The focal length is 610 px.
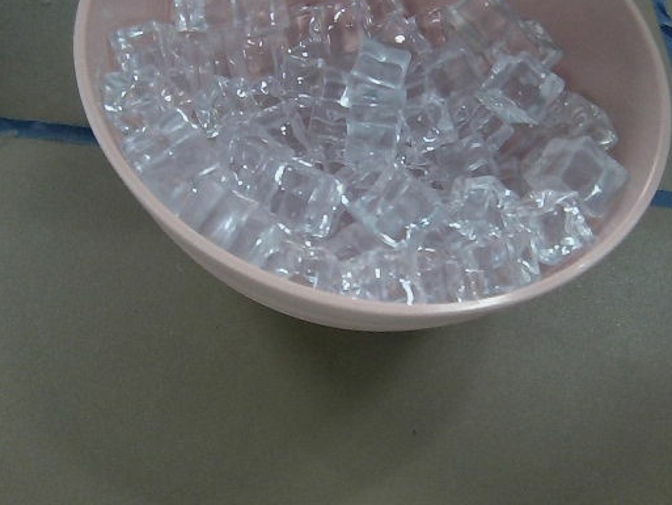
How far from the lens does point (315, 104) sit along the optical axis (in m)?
0.242

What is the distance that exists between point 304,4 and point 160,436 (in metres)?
0.195

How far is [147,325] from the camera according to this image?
0.252 meters

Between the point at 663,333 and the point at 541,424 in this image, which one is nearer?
the point at 541,424

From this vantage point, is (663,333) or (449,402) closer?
(449,402)

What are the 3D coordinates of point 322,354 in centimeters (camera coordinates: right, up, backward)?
(-0.5, -4.3, -25.6)

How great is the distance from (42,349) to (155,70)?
118mm

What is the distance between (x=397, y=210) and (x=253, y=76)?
8.5cm

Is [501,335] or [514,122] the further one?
[501,335]

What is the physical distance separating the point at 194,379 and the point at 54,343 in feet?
0.189

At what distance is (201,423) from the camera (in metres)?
0.238

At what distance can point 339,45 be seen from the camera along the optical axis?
0.261 metres

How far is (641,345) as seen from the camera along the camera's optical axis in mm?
280

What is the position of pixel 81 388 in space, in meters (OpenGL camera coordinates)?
(-0.099, -0.053, -0.238)

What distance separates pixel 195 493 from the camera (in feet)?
0.747

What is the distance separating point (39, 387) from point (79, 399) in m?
0.016

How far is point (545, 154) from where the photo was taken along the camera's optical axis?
23.3 cm

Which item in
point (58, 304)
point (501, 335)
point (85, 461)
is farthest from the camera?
point (501, 335)

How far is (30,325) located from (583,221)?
0.216 meters

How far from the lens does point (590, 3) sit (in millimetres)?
247

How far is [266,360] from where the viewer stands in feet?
0.828

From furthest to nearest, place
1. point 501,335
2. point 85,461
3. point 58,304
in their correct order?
point 501,335 → point 58,304 → point 85,461

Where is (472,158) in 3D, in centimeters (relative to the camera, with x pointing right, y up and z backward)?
(5.4, 3.8, -24.3)
